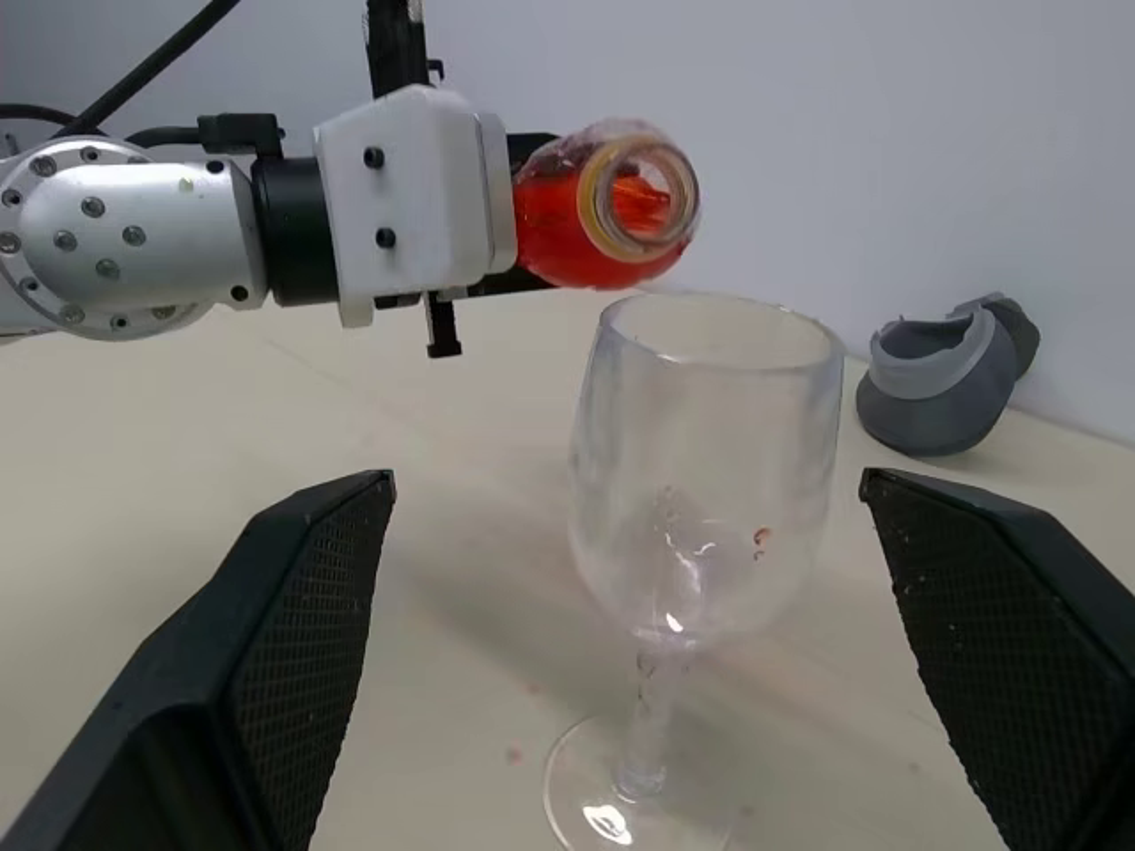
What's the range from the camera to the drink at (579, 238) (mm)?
191 mm

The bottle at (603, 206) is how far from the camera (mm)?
185 mm

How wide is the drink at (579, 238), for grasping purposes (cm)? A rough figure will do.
5 cm

